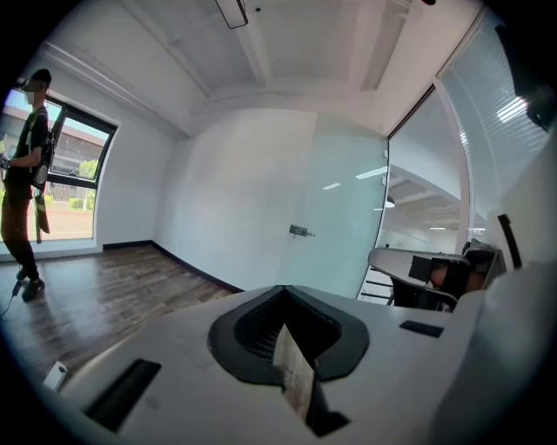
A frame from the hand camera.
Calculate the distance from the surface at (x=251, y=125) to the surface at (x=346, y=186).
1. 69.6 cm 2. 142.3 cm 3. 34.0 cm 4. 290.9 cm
2
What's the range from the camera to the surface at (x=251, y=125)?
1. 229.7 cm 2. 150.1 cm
2
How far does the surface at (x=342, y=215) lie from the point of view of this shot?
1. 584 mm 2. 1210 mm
2
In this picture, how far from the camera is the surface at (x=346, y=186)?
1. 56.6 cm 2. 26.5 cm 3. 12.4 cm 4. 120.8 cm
4
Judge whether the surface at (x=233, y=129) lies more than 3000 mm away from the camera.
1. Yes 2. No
2
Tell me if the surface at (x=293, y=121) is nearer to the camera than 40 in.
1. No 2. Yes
1
